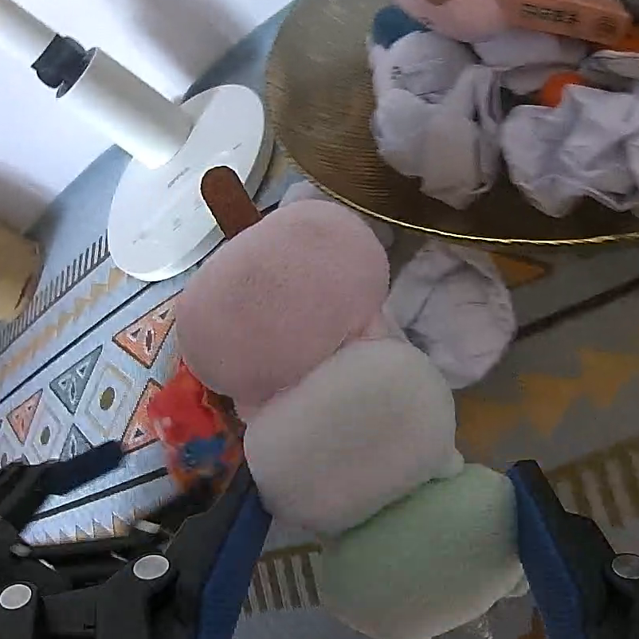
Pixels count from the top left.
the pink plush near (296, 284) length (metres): 0.05
